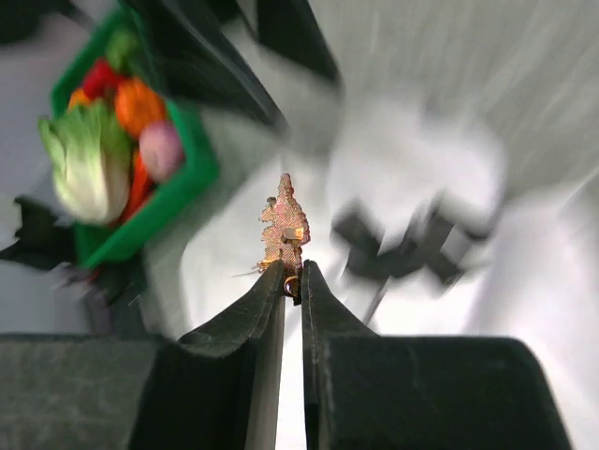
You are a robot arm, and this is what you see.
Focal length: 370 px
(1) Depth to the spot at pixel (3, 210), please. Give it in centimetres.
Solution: 45.1 centimetres
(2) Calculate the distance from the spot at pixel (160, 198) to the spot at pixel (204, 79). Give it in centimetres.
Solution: 27.6 centimetres
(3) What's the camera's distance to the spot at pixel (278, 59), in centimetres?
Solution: 24.8 centimetres
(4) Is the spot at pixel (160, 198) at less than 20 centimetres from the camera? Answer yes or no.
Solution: No
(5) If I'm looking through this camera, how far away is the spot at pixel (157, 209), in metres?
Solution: 0.479 metres
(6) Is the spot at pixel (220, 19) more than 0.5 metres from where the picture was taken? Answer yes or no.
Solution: No
